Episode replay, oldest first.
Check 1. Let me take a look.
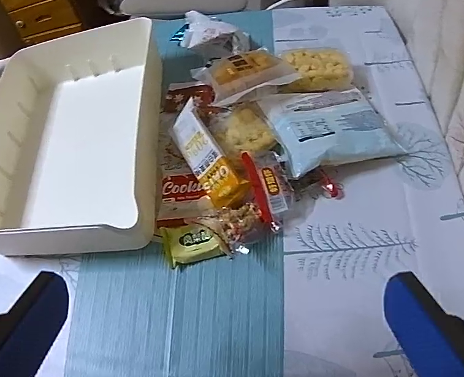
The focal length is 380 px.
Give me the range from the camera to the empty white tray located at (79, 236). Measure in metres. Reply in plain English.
It's about 0.351 m away.
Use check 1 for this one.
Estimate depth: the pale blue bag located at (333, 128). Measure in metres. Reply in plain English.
The camera is 0.404 m from the pale blue bag located at (333, 128).
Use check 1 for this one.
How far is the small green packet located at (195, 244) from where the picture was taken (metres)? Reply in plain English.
Its depth is about 0.387 m.
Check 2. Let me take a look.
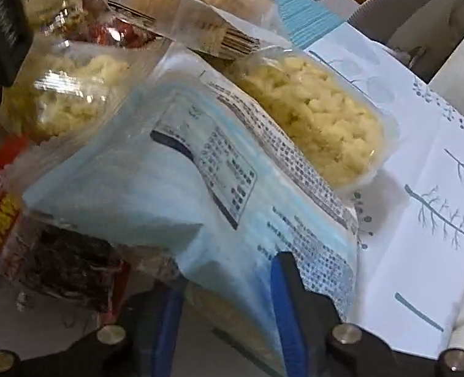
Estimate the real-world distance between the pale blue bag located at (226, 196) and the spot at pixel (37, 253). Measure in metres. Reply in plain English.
The distance is about 0.084 m.
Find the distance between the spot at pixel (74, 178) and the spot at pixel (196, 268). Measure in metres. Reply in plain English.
0.046 m or so.
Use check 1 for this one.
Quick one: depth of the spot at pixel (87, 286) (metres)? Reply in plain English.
0.392 m or so.
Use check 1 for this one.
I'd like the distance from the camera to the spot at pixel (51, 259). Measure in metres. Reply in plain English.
Approximately 0.414 m.
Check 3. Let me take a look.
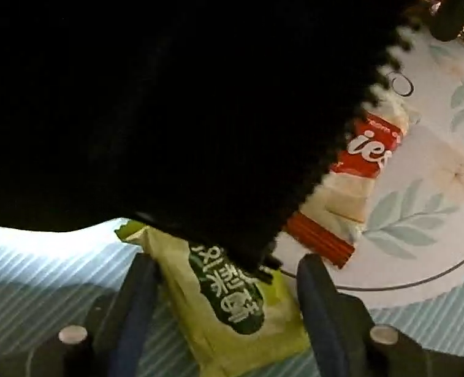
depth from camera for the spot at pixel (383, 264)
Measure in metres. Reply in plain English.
I'd say 0.134 m.
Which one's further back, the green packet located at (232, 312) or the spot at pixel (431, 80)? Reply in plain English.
That would be the spot at pixel (431, 80).
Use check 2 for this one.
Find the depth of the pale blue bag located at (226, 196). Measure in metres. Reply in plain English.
Around 0.131 m.
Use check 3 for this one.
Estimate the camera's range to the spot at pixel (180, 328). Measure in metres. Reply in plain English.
The spot at pixel (180, 328) sits about 0.117 m away.
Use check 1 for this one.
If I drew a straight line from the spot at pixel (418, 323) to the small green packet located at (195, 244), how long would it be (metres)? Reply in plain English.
About 0.307 m apart.
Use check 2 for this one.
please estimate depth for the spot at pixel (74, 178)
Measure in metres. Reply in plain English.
Its depth is about 0.107 m.
